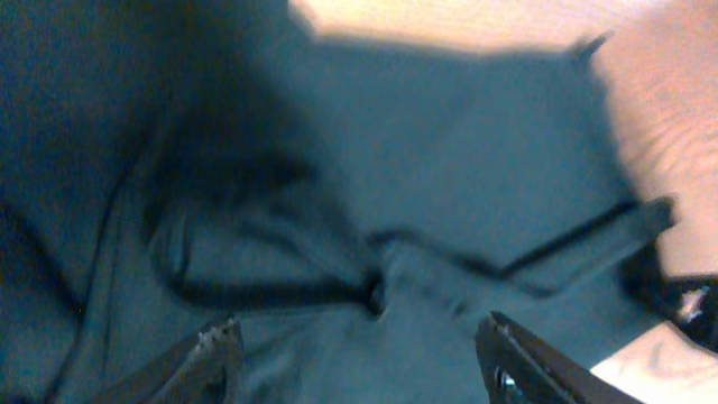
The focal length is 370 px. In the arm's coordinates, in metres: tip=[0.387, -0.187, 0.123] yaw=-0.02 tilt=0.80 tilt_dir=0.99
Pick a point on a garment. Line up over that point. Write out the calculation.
Garment: at (454, 145)
Spot straight below the gripper: (250, 299)
Offset right in the image ≈ 0.153 m
Offset up in the image ≈ 0.117 m
Image right, in the arm's axes = (cos(yaw), sin(yaw)) = (cos(-0.02), sin(-0.02)) = (1.000, -0.020)
Image up, in the arm's axes = (-sin(yaw), cos(yaw)) = (0.020, 1.000)
Move = offset right * image right + offset up * image up = 0.153 * (1.000, -0.020) + 0.117 * (0.020, 1.000) = (0.155, 0.114) m
Target = tip + move = (0.387, -0.187) + (0.155, 0.114) = (0.542, -0.073) m
Distance to move = sqrt(0.155^2 + 0.114^2) = 0.192 m
Lined up to begin with (within 0.02 m)? 0.192 >= 0.02, so no
